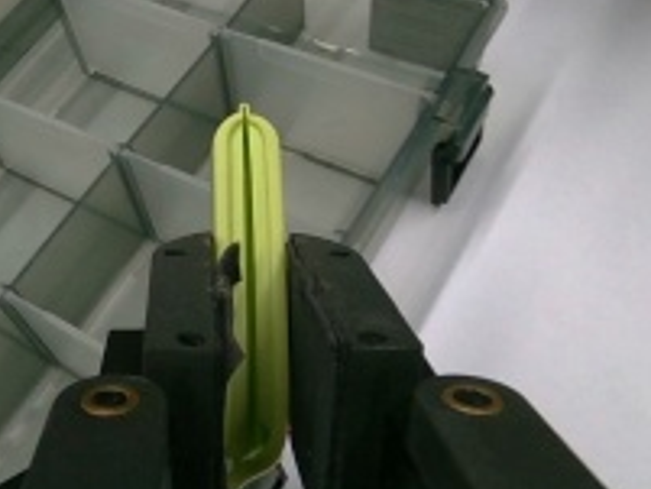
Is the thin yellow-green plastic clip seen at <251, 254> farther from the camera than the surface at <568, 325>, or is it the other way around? the surface at <568, 325>
